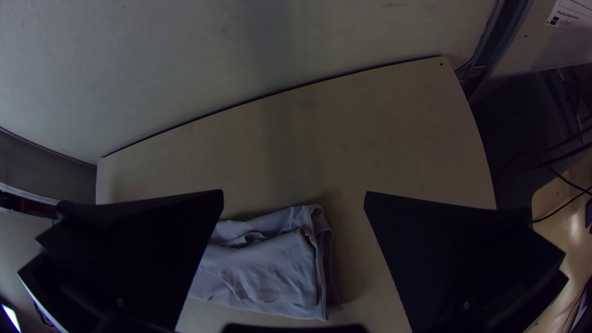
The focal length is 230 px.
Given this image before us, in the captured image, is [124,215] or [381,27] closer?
[124,215]

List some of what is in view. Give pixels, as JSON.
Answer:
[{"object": "yellowish side table", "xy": [575, 222]}]

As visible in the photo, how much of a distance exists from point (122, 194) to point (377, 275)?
726 mm

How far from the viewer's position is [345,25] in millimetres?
294

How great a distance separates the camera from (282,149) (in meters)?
0.414

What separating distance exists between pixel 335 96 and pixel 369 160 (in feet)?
0.444

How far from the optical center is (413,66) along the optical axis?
1.183 feet

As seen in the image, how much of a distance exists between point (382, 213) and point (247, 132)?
38.8 cm

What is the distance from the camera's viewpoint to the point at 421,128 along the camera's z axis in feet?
1.120

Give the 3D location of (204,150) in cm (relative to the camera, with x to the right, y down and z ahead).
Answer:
(-20.3, -3.2, 47.1)

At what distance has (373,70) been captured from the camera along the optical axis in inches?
15.20

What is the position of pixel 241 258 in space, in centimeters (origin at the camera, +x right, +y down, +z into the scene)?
(-9.5, 16.6, 37.0)

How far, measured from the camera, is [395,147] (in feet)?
1.154

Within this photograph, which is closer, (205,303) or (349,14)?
(349,14)

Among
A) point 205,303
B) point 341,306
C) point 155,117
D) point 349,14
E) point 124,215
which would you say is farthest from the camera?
point 155,117

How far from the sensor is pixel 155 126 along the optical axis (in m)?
0.535

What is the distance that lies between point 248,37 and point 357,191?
305 mm

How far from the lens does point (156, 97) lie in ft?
1.358
